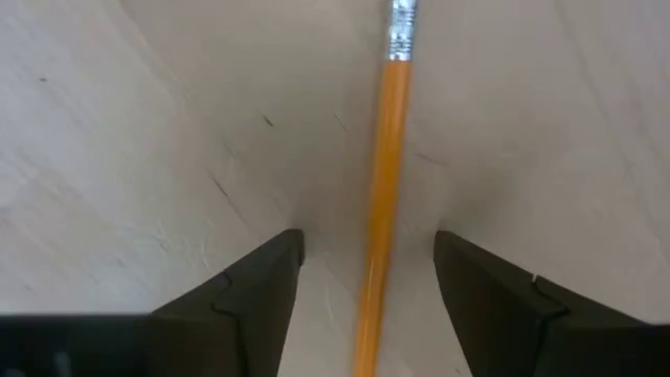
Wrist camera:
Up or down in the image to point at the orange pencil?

up

